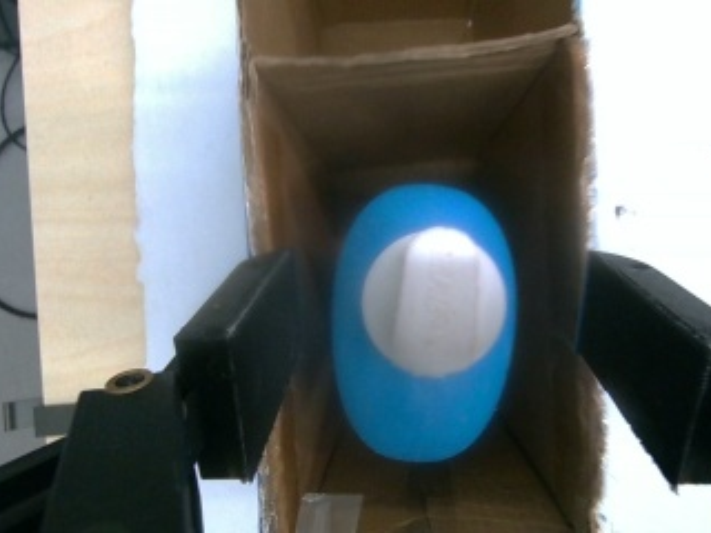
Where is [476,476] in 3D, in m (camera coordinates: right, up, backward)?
(0.045, -0.078, -0.174)

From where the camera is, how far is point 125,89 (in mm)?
338

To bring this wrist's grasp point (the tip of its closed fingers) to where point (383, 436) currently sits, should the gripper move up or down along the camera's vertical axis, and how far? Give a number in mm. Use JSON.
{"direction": "down", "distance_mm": 40}

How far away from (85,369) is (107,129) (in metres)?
0.162

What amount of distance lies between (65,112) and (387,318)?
0.335 metres

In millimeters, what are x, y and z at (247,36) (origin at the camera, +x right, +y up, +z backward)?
(-31, 67, -142)

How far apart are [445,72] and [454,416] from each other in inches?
4.07

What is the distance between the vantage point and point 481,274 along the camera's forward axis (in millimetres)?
99

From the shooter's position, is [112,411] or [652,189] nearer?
[112,411]

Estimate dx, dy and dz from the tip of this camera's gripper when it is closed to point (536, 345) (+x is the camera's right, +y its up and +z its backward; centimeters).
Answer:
(4.6, -2.1, -5.5)

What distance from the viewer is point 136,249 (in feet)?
1.093

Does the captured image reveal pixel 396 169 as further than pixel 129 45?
No

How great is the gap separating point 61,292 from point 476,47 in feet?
1.048

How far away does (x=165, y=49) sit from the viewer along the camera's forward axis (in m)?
0.323

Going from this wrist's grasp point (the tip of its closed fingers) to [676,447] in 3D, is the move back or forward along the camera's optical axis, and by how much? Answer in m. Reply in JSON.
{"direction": "back", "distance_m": 0.041}

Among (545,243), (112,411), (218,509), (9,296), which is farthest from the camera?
(9,296)

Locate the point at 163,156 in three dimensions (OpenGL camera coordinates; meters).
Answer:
(-0.123, 0.071, -0.321)

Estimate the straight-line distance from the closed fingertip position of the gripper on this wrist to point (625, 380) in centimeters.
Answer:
4.4

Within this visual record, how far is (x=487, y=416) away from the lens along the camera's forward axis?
0.135 meters

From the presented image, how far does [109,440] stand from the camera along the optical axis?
59mm

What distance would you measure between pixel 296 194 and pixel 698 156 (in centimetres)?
25.9

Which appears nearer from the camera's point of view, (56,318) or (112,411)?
(112,411)

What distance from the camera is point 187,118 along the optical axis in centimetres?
32.0

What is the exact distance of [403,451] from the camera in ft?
0.451

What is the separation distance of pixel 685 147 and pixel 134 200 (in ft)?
1.176

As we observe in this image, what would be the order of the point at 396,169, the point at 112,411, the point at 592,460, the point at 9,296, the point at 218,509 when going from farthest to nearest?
1. the point at 9,296
2. the point at 218,509
3. the point at 396,169
4. the point at 592,460
5. the point at 112,411

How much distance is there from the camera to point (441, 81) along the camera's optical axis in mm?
156
